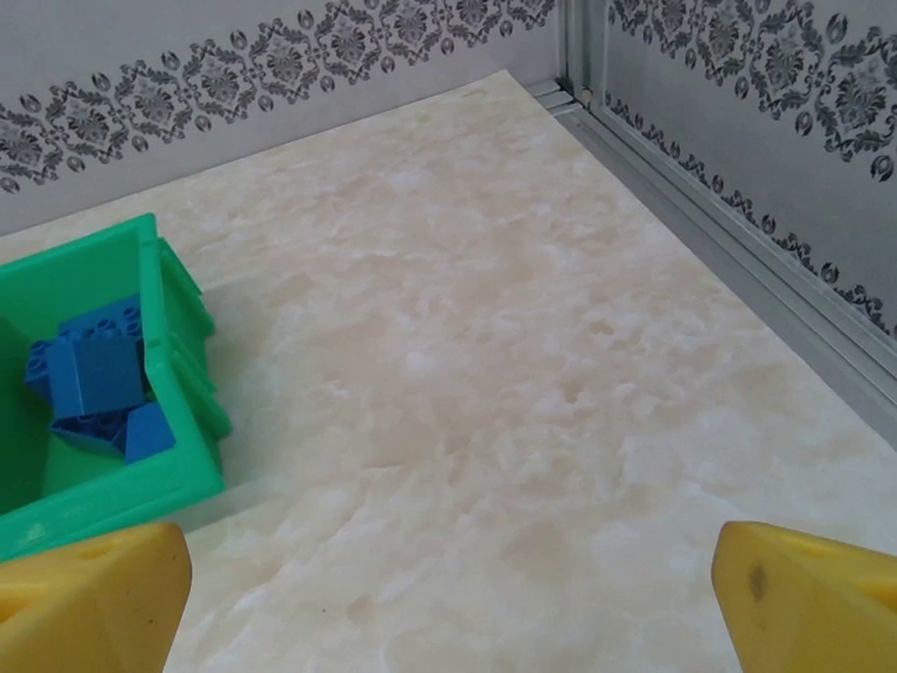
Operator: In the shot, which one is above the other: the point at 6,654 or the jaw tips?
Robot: the jaw tips
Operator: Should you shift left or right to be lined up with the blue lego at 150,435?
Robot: left
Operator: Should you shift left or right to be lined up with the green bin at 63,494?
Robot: left
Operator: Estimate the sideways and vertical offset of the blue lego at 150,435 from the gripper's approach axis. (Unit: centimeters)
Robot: 15.3 cm to the left, 9.3 cm down
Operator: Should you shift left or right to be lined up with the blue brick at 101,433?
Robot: left
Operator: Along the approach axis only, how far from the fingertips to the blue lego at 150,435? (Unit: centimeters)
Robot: 16.5 cm
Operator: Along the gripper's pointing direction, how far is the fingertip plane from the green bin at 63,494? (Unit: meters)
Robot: 0.129 m
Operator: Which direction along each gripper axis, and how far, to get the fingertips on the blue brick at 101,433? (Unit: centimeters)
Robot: 19.8 cm to the left, 11.0 cm down, 19.0 cm forward
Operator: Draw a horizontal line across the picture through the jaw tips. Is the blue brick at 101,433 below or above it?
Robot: above
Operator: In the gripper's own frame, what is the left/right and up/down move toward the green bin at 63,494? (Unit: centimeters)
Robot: 17.8 cm to the left, 10.0 cm down
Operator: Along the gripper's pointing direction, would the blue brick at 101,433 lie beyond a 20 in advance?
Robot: no
